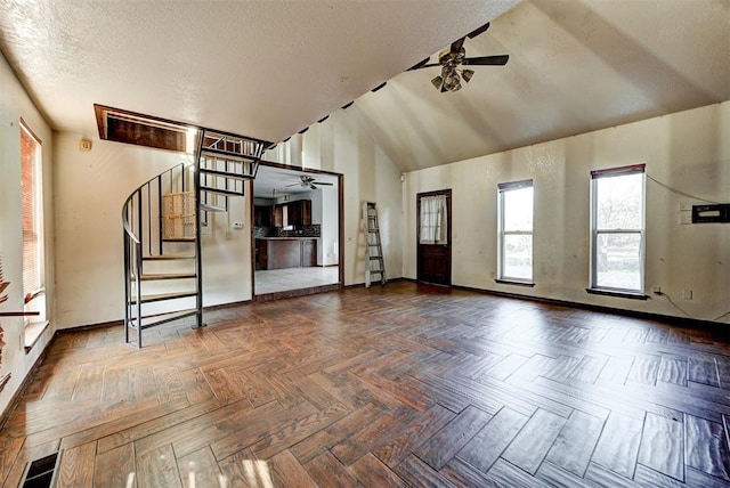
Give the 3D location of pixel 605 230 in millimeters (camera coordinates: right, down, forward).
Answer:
(3394, -185, 4219)

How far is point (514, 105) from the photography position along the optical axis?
4281 mm

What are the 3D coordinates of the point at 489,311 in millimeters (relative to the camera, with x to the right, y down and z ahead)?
(1748, 950, 4176)

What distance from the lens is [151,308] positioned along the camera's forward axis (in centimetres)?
393

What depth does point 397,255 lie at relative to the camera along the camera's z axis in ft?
22.8

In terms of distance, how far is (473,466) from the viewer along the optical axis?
4.57 ft

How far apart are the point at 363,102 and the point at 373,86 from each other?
3.68 m

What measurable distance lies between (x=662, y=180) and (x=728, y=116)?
81cm

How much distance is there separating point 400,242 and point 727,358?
5.10 m

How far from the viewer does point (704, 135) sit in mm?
3461

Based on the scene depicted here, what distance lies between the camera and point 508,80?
3.97 m

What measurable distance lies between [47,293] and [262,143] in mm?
2651

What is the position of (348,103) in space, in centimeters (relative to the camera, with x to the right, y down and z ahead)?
(-14, -121, 255)

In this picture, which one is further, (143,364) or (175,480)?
(143,364)

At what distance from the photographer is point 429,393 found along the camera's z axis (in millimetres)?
2033

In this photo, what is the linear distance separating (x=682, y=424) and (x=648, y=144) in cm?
362

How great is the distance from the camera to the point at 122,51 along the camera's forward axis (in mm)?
1789

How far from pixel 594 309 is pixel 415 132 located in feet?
13.4

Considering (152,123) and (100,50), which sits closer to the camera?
(100,50)

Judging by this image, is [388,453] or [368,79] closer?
[388,453]

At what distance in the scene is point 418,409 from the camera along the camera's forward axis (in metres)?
1.85

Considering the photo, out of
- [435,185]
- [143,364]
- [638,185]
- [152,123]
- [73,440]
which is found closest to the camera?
[73,440]

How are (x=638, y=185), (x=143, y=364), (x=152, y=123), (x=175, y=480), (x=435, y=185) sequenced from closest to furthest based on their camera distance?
(x=175, y=480), (x=143, y=364), (x=152, y=123), (x=638, y=185), (x=435, y=185)
